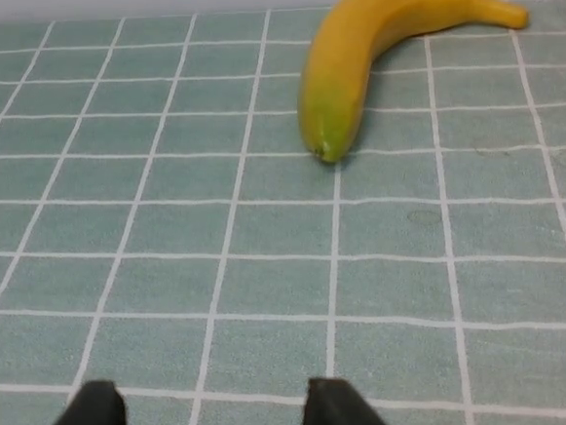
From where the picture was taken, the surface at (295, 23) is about 536mm away.
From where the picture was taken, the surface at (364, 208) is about 393mm away.
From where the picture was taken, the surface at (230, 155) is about 431mm away.
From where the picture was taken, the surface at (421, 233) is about 378mm away.
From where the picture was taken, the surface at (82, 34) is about 541mm away.
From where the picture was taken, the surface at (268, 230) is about 384mm away.
